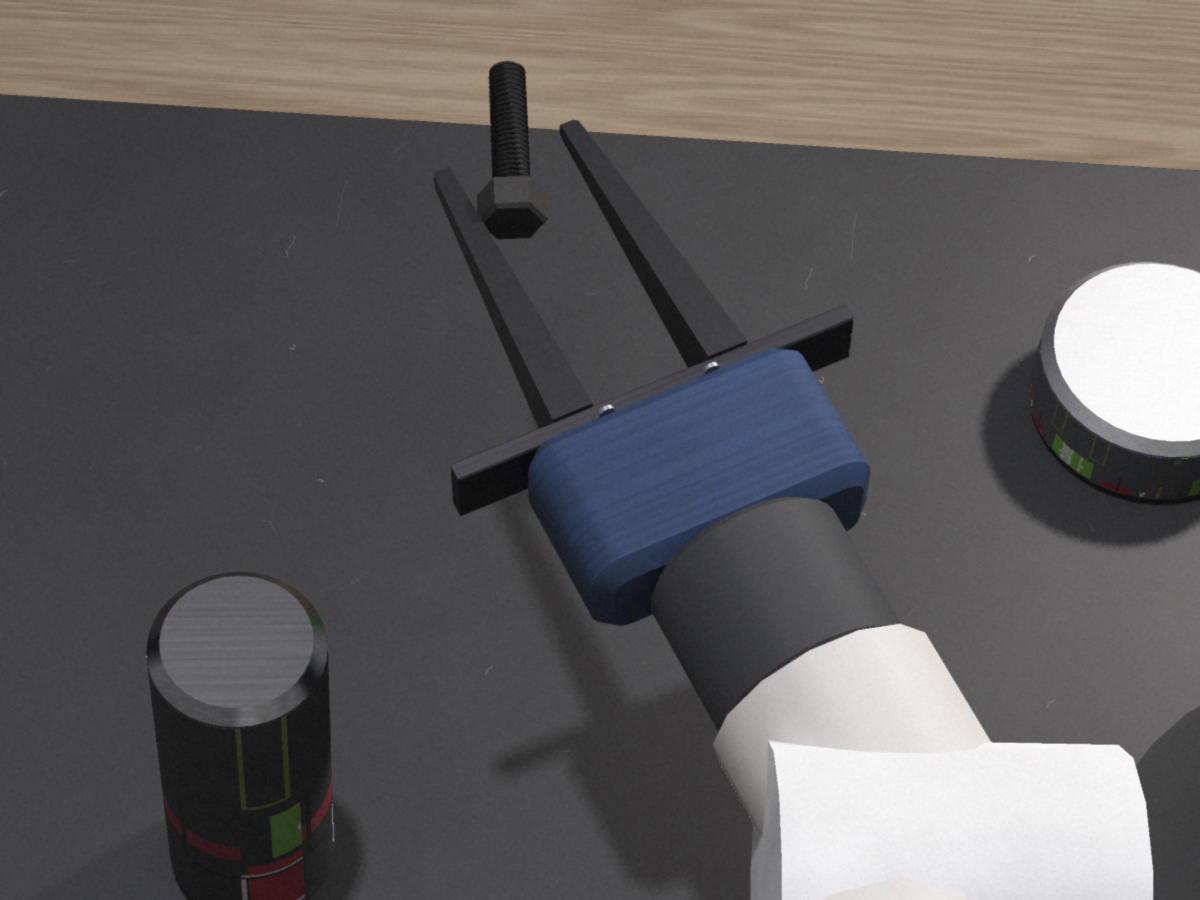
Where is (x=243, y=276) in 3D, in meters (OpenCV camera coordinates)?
(-0.130, -0.063, 1.220)

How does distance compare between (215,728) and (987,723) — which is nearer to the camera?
(215,728)

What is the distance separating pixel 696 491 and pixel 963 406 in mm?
277

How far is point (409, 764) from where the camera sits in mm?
1111

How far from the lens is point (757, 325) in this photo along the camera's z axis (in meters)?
1.220

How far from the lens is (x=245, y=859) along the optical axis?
1.036 metres

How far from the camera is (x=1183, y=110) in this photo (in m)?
2.126

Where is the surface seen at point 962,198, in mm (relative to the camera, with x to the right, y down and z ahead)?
(136, -95, 1258)

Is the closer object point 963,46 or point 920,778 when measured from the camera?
point 920,778

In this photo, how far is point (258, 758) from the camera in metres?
0.984

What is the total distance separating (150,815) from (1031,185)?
41.6 centimetres

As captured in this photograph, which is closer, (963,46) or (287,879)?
(287,879)

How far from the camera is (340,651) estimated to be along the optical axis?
3.719 feet

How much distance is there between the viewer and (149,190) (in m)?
1.241

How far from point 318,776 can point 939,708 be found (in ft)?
0.706

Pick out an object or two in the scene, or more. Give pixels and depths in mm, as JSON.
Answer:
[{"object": "bolt", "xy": [511, 182], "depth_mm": 1016}]

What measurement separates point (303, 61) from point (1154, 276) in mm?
1008

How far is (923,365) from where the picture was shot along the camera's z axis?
121.4cm
